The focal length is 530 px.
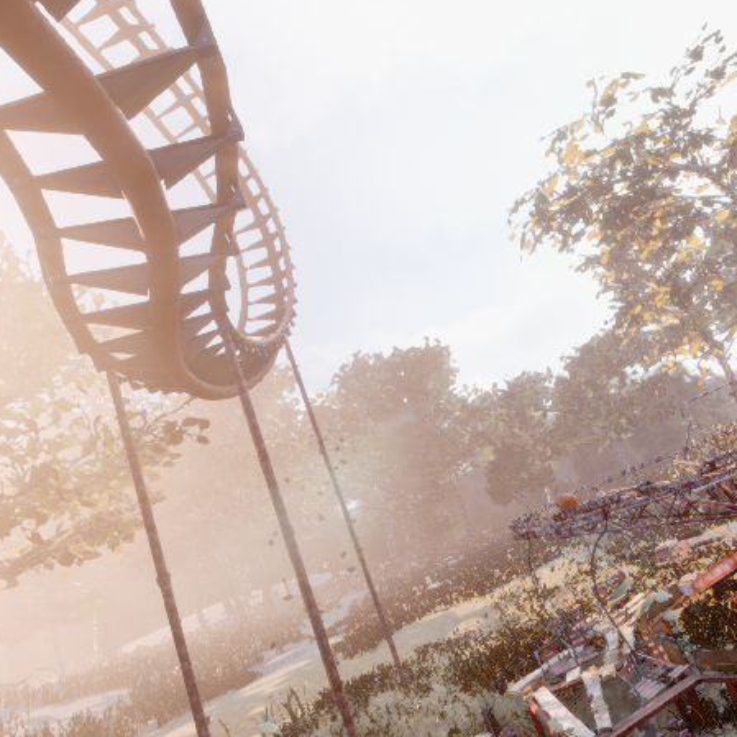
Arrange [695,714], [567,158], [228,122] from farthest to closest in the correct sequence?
1. [567,158]
2. [695,714]
3. [228,122]

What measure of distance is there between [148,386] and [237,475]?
54.9m

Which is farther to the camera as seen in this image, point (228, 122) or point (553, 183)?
point (553, 183)

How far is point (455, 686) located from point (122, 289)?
1267 cm

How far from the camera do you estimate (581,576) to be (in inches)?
806

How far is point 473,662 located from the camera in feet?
46.3

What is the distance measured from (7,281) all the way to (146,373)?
11.2m

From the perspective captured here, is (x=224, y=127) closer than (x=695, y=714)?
Yes

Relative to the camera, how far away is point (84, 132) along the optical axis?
4.53m

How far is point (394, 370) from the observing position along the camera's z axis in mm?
70893

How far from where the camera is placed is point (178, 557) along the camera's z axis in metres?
57.1

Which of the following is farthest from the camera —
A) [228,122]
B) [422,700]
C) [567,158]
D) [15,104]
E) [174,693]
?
[567,158]

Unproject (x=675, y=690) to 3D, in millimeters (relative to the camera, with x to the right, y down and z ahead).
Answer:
(5096, 5341, 7931)

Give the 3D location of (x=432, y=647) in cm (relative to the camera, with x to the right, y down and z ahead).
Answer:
(242, 1033, 1868)

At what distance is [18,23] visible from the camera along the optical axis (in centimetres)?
366

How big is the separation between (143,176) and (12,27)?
1.51 metres

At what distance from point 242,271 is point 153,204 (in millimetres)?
16850

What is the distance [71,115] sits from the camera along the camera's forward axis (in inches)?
172

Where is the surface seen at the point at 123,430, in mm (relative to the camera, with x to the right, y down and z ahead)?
(-4231, 1134, 9689)

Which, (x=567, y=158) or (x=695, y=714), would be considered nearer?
(x=695, y=714)

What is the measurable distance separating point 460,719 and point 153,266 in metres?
12.0

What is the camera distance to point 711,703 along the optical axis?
28.8 ft

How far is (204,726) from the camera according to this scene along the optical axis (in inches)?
320
